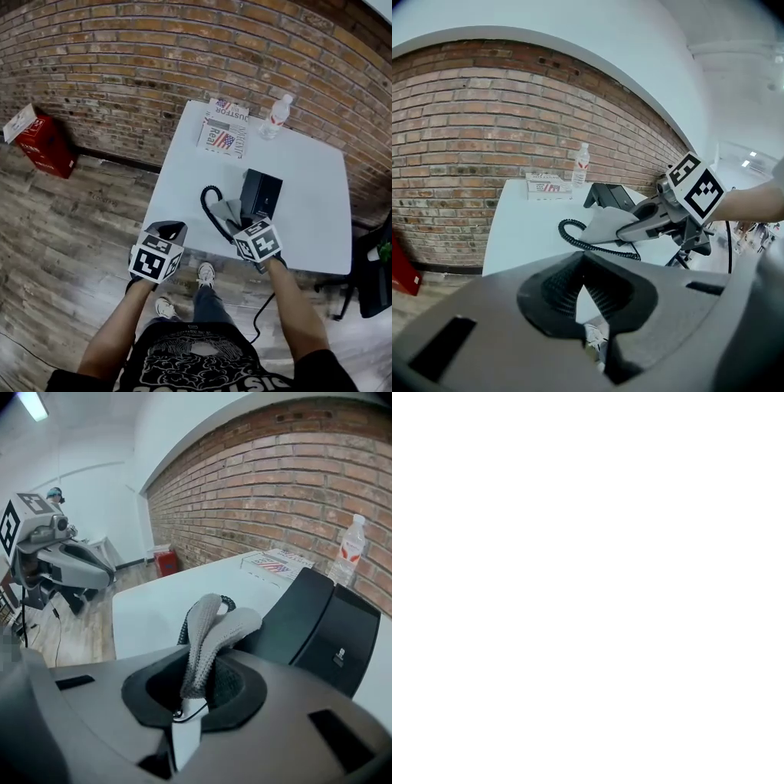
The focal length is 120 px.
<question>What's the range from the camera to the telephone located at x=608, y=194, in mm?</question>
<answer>~330 mm.</answer>
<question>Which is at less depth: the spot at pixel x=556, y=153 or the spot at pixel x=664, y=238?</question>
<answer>The spot at pixel x=664, y=238.</answer>
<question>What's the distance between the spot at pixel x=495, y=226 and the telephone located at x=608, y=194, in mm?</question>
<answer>~301 mm.</answer>
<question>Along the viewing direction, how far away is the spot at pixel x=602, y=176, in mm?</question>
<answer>~806 mm.</answer>
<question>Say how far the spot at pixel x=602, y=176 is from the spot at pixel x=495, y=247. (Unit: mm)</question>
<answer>~733 mm.</answer>
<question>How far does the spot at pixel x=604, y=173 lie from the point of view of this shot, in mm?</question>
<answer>~813 mm.</answer>
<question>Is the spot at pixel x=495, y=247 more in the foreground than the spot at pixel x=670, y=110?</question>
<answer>Yes.</answer>
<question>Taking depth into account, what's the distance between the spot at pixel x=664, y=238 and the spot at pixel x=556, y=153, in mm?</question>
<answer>~611 mm.</answer>
